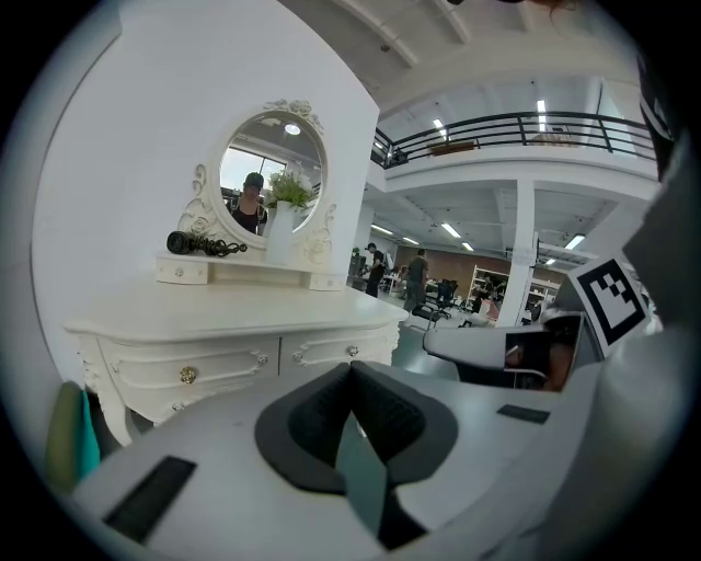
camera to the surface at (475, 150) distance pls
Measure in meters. 1.686 m
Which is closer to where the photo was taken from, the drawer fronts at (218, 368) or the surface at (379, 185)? The drawer fronts at (218, 368)
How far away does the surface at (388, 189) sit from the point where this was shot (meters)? 3.079 m
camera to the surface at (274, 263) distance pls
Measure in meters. 0.579 m
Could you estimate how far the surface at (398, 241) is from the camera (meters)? 5.064 m
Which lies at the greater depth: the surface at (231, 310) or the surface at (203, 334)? The surface at (231, 310)
